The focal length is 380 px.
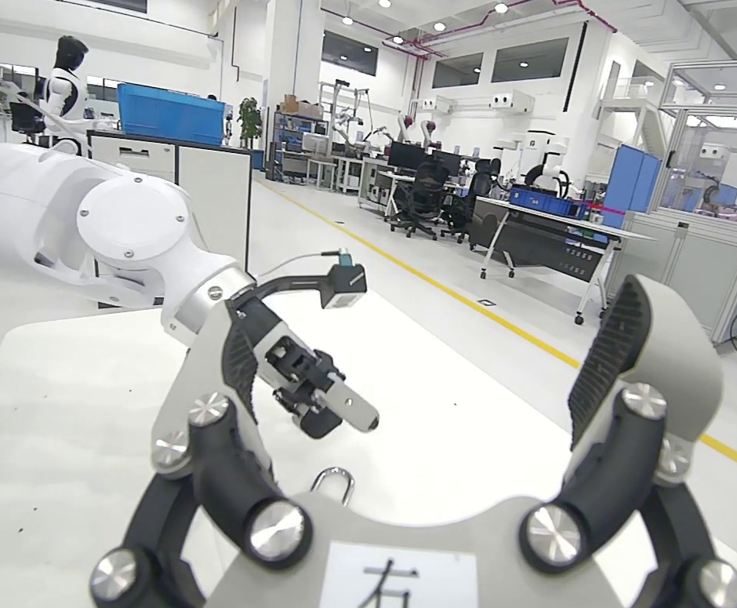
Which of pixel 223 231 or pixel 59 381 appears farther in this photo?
pixel 223 231

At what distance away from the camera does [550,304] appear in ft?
9.602

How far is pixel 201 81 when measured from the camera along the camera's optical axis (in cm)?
621.8

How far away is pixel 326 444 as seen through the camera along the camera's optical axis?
16.30 inches

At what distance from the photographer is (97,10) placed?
5379 mm

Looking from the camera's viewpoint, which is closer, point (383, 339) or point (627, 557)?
point (627, 557)

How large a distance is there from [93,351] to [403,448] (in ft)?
1.501

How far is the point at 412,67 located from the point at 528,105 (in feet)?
7.033

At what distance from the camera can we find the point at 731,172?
219.4cm

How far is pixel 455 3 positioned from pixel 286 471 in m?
6.919

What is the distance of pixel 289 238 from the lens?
3785 mm

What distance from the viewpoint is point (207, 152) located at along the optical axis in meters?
1.933

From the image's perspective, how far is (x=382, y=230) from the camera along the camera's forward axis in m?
4.788

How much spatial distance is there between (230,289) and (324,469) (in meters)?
0.200

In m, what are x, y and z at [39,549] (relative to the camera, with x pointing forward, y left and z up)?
(0.292, 0.255, -0.190)

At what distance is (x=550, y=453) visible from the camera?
16.51 inches

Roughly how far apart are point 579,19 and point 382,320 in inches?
266.27

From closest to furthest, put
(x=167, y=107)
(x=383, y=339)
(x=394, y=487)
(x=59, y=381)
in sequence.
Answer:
1. (x=394, y=487)
2. (x=59, y=381)
3. (x=383, y=339)
4. (x=167, y=107)

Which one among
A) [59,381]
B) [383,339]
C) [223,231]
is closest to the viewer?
[59,381]

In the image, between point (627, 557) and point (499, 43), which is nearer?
point (627, 557)

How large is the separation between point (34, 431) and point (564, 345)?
2454 millimetres

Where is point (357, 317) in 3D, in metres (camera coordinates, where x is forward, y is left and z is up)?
(0.702, 0.016, -0.024)

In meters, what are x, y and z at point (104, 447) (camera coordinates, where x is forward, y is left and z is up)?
(0.395, 0.267, -0.146)
